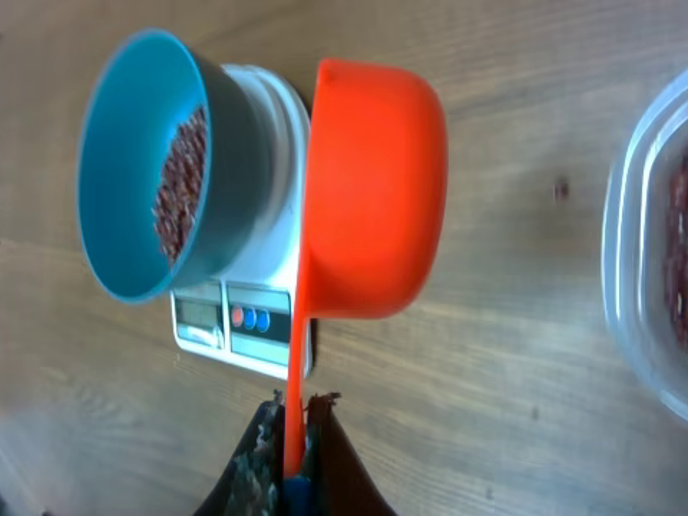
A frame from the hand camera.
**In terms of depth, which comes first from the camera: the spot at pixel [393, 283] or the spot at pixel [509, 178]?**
The spot at pixel [393, 283].

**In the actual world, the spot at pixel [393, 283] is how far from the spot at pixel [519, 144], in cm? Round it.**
Around 18 cm.

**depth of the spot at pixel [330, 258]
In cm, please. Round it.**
Around 9 cm.

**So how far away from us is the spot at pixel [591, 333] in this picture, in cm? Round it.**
Around 22 cm.

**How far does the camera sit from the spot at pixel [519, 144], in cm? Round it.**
Around 24 cm.

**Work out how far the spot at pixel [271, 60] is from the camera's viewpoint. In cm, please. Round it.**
Around 36 cm.

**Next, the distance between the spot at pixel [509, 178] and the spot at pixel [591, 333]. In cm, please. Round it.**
Around 8 cm.

